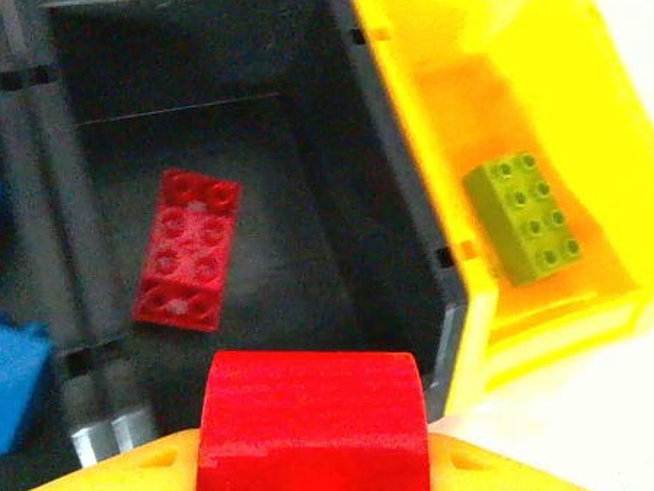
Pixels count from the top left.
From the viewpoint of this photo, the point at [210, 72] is 9.8 inches away.
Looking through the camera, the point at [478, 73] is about 12.9 inches away.
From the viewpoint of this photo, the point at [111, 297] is 6.3 inches away.
